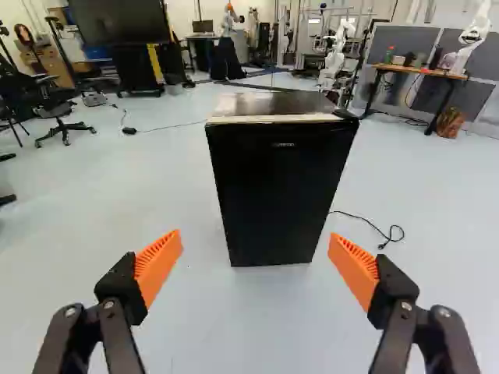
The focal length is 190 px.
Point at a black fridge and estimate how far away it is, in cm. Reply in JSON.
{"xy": [281, 188], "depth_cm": 71.1}
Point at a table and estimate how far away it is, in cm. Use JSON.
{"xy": [421, 72], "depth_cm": 227.1}
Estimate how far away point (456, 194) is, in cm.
158.0
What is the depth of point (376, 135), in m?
2.54
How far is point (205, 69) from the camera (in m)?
6.25
